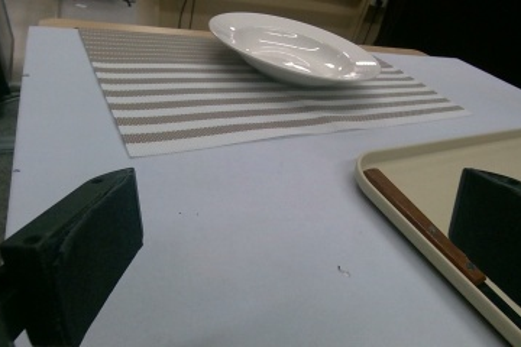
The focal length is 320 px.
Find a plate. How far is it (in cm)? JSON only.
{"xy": [301, 54], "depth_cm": 43.0}
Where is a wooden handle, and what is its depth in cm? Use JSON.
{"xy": [382, 184], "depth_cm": 22.1}
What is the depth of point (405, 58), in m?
0.602
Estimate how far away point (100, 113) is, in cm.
23.7
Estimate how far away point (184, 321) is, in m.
0.135
